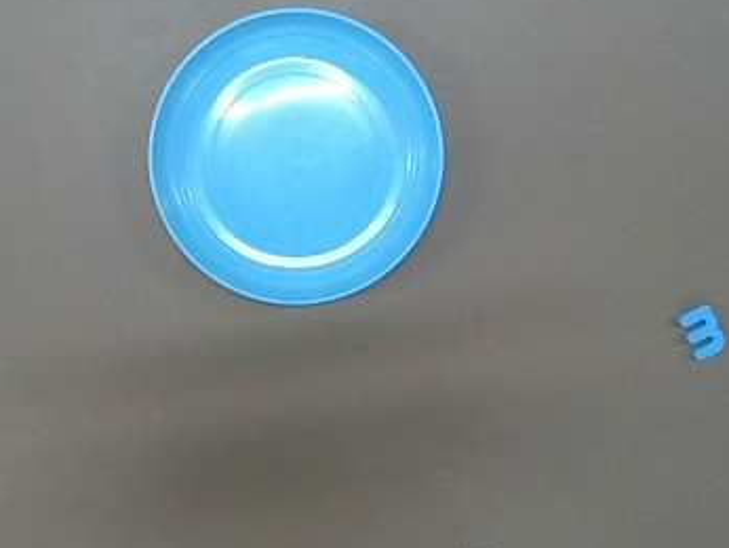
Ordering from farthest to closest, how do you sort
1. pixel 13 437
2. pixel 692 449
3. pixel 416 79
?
pixel 692 449 → pixel 13 437 → pixel 416 79

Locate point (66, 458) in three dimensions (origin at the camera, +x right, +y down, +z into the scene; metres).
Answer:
(-0.220, 0.136, 0.583)

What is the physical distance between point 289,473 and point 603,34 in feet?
1.246

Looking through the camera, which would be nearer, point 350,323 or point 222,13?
point 222,13

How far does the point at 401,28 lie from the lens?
0.562 m

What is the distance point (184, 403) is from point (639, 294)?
1.102 ft

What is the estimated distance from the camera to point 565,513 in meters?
0.625

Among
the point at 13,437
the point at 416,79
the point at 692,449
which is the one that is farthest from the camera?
the point at 692,449

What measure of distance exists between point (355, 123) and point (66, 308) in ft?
0.799

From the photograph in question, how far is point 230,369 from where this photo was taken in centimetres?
58.5

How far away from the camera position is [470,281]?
59.2 centimetres

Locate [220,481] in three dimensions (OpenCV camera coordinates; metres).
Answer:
(-0.107, 0.153, 0.596)

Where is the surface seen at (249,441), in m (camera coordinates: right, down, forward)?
(-0.085, 0.123, 0.594)

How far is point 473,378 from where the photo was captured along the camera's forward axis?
1.978 feet

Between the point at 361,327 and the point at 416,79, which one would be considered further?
the point at 361,327

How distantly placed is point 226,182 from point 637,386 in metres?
0.331

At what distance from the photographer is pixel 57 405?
57.7 centimetres

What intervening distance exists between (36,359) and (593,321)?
402 millimetres

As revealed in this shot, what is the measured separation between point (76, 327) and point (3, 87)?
17.7 cm

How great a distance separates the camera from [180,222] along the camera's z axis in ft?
1.793

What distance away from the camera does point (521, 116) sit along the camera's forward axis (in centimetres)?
57.9

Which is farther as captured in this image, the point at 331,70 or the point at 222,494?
the point at 222,494

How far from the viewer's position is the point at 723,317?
0.614 metres
